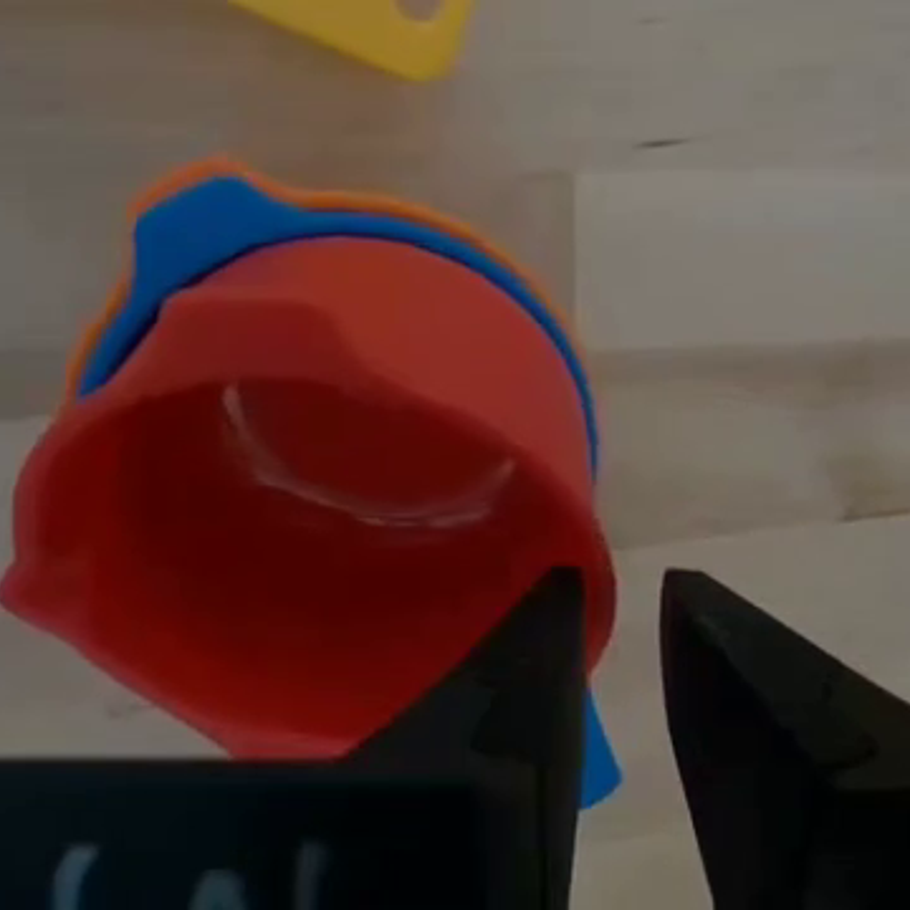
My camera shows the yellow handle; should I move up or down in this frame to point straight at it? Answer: Up
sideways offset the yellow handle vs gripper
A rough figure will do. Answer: Left: 4 centimetres
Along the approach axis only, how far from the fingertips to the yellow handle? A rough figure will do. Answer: 6 centimetres
